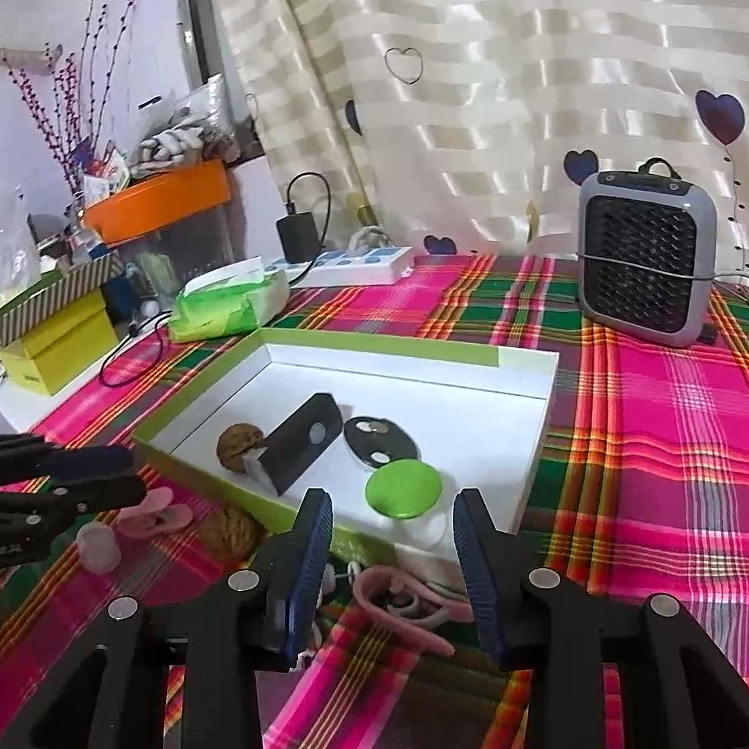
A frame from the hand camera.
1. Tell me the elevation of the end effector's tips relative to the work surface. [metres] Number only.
0.060
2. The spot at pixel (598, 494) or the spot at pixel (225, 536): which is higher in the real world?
spot at pixel (225, 536)
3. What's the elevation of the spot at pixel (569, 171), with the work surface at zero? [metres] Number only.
0.117
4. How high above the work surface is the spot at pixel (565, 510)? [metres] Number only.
0.000
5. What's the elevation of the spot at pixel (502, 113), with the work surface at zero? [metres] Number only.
0.190
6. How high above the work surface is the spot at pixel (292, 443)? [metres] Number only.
0.022
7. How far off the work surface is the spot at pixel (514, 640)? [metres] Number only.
0.084
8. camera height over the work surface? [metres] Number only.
0.163
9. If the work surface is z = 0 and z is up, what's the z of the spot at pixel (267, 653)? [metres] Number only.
0.091
